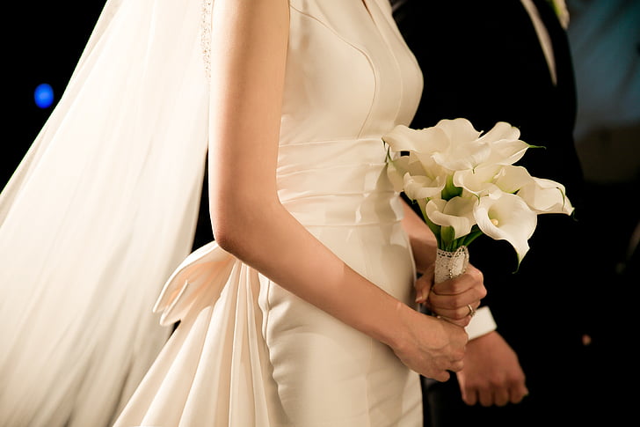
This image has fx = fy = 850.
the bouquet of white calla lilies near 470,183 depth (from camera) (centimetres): 99.5
